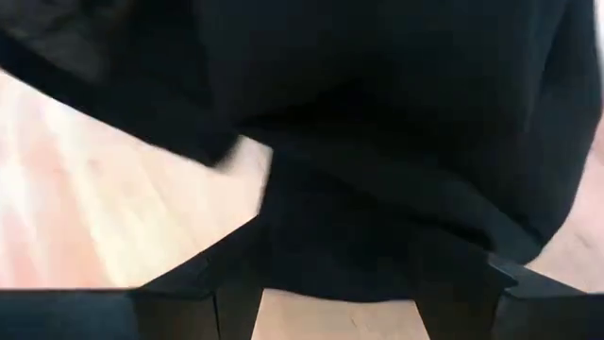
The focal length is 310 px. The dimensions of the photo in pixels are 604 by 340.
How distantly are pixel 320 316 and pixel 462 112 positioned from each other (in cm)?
8.8

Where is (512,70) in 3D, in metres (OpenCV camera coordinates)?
(0.061, -0.029, 0.088)

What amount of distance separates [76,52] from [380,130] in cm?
15.9

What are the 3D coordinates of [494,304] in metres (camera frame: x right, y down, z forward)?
(0.037, 0.026, 0.059)

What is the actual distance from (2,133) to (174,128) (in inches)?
3.93

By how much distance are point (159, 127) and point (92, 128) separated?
0.124ft

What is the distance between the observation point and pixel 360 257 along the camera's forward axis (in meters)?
0.113

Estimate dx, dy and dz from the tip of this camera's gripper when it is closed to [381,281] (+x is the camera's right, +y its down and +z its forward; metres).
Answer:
(0.018, 0.021, 0.001)

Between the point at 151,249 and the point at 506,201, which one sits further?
the point at 151,249

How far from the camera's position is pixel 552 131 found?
0.107 m

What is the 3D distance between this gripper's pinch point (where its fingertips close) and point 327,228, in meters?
0.009

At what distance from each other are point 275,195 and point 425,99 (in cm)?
6.6

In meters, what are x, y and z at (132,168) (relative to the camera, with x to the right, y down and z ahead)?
(-0.079, -0.002, 0.141)

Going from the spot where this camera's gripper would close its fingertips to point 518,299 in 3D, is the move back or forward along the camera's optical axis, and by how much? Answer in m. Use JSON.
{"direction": "back", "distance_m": 0.056}

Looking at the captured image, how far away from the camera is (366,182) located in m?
0.113

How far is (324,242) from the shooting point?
0.117 metres

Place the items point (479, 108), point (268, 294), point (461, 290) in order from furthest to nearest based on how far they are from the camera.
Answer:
point (268, 294) → point (479, 108) → point (461, 290)

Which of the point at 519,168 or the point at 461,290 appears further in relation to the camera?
the point at 519,168

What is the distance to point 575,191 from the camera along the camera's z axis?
0.345 ft

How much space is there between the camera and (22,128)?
15.7cm

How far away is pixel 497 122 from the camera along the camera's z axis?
3.91 inches

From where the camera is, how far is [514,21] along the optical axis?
0.079 meters

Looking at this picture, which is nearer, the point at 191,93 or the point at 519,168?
the point at 519,168

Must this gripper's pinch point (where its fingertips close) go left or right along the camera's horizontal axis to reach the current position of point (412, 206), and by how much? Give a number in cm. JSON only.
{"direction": "right", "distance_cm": 2.8}

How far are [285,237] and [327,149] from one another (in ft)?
0.125

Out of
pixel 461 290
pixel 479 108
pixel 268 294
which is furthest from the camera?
pixel 268 294

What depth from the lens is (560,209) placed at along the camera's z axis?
0.105m
